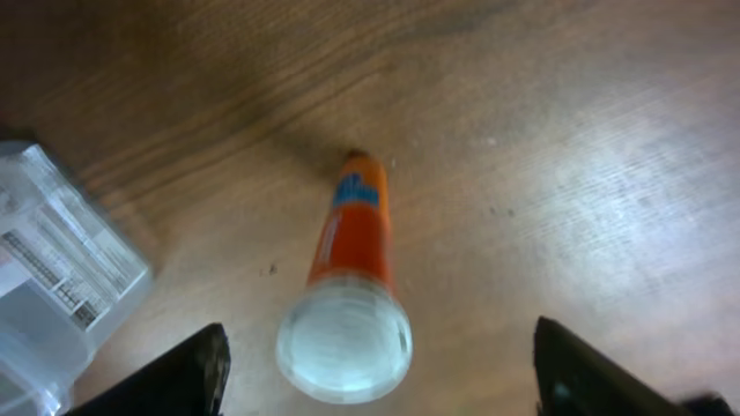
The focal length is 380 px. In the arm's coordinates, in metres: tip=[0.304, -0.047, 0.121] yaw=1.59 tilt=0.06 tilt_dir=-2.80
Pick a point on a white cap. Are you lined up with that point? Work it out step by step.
White cap: at (342, 351)
Where the gripper would land: (365, 344)
Offset right in the image ≈ -0.005 m
Offset up in the image ≈ 0.000 m
Image right, in the arm's axes = (cos(yaw), sin(yaw)) = (cos(1.59), sin(1.59)) = (-0.019, 1.000)
Image up, in the arm's axes = (-sin(yaw), cos(yaw)) = (-1.000, -0.019)
Move = offset right · image right + offset up · image up = -0.005 · (-0.019, 1.000) + 0.000 · (-1.000, -0.019) = (0.000, -0.005) m
New position = tip + move = (0.304, -0.047) + (0.000, -0.005) = (0.304, -0.052) m
Distance to move = √(0.000² + (-0.005)²) = 0.005 m
Lined up (within 0.02 m)? 0.005 < 0.02, so yes
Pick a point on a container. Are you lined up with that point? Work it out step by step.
Container: at (75, 273)
Where the gripper would land: (365, 344)
Offset right in the image ≈ -0.151 m
Offset up in the image ≈ -0.034 m, after correcting for the viewing angle (in raw pixels, the point is above the landing spot)
Image right, in the arm's axes = (cos(yaw), sin(yaw)) = (cos(1.59), sin(1.59)) = (-0.019, 1.000)
Image up, in the arm's axes = (-sin(yaw), cos(yaw)) = (-1.000, -0.019)
Move = offset right · image right + offset up · image up = -0.151 · (-0.019, 1.000) + (-0.034) · (-1.000, -0.019) = (0.037, -0.150) m
New position = tip + move = (0.304, -0.047) + (0.037, -0.150) = (0.341, -0.197) m
Distance to move = √(0.037² + (-0.150)²) = 0.154 m
Lined up (within 0.02 m)? 0.154 ≥ 0.02, so no
